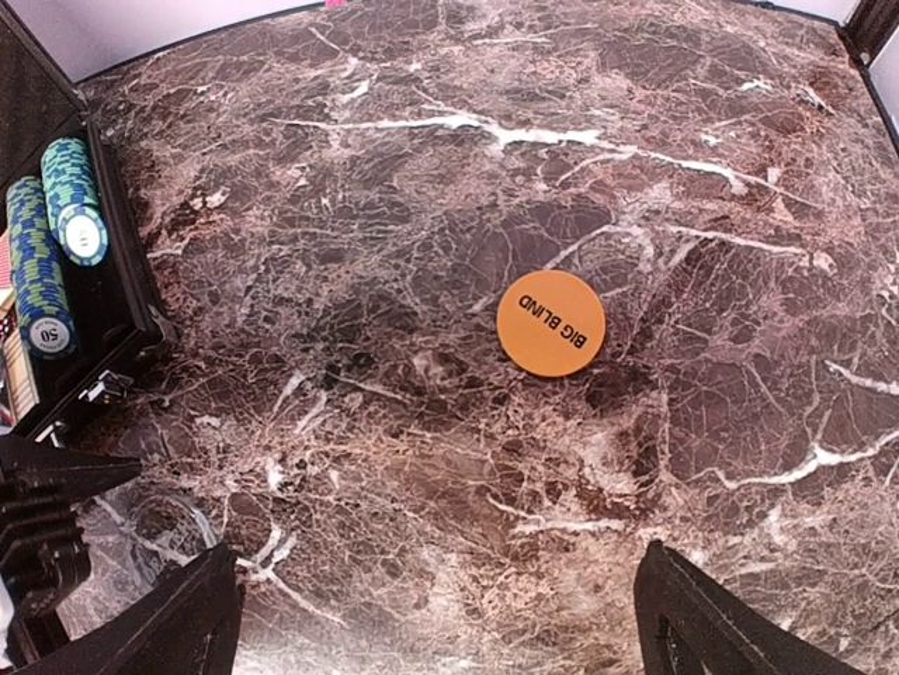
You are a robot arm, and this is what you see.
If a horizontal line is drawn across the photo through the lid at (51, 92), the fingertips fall below it.
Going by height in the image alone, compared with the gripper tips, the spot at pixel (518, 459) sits higher.
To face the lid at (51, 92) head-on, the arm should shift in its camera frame up.
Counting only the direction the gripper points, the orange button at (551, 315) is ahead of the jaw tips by 133 mm.
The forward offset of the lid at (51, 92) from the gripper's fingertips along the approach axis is 234 mm.
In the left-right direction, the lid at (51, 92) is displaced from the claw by 285 mm to the left.
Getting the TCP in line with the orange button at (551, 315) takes 50 mm to the right and 6 mm up.
